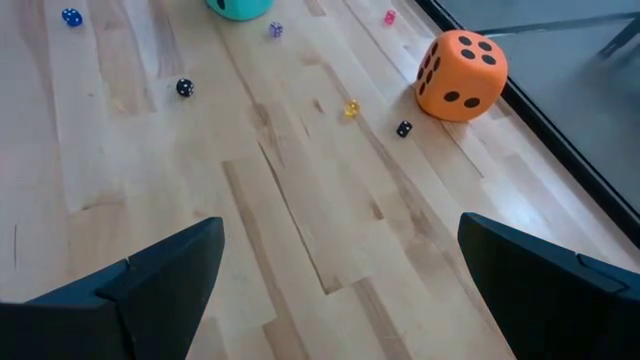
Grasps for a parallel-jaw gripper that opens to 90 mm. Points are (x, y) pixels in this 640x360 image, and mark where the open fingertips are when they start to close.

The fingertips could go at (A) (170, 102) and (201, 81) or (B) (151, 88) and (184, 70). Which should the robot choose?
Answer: A

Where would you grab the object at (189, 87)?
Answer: [[167, 93], [203, 89]]

